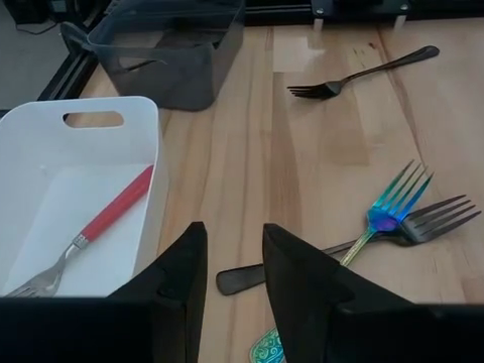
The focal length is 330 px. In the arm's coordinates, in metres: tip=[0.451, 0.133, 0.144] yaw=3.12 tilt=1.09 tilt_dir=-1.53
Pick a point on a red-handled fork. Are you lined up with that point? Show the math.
Red-handled fork: at (106, 224)
Going straight down, the gripper lands at: (258, 359)
Error right in the image ~ -0.120 m
Error up in the image ~ 0.105 m
Image right, in the arm's axes = (cos(yaw), sin(yaw)) = (cos(3.12), sin(3.12)) = (-1.000, 0.022)
Image up, in the arm's axes = (-sin(yaw), cos(yaw)) = (-0.022, -1.000)
Move = error right * image right + error up * image up = -0.120 * (-1.000, 0.022) + 0.105 * (-0.022, -1.000) = (0.118, -0.108) m
Target = tip + move = (0.451, 0.133) + (0.118, -0.108) = (0.569, 0.025) m
Length of the move = sqrt(0.118**2 + (-0.108)**2) = 0.160 m
Lined up (within 0.02 m)? 0.160 >= 0.02, so no
